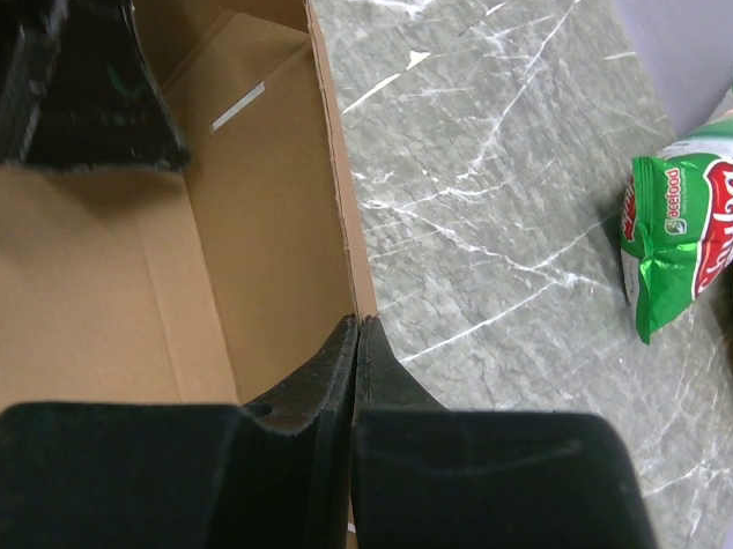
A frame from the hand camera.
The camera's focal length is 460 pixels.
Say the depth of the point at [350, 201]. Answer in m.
0.159 metres.
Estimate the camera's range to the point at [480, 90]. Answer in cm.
I'd estimate 37.6 centimetres.
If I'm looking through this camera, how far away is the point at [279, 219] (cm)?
The point at [279, 219] sits about 20.0 centimetres away.
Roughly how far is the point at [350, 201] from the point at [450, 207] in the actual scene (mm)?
That's roughly 204 millimetres.
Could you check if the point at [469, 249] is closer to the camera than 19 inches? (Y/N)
Y
